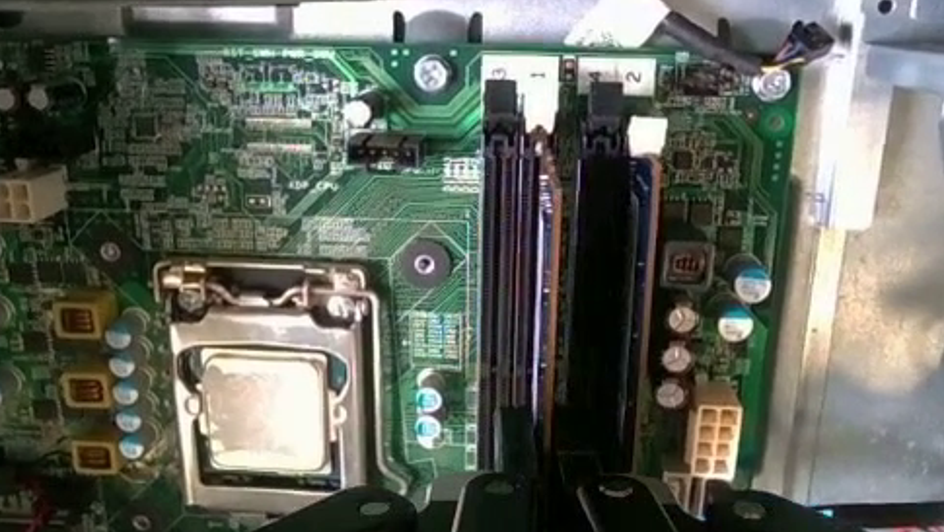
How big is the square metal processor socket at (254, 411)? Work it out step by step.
Physical size ≈ 3.1 cm
Endpoints: (203, 410), (330, 414)
Apparent size = √((330 − 203)² + (414 − 410)²) = 127 px
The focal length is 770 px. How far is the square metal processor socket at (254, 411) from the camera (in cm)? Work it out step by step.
Depth = focal length × physical size / apparent size = 770 × 3.1 / 127 = 18.8 cm
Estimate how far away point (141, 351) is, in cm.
18.5
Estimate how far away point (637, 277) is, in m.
0.148
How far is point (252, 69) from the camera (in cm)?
16.9
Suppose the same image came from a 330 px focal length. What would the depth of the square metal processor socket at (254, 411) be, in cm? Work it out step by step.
Depth = focal length × physical size / apparent size = 330 × 3.1 / 127 = 8.1 cm
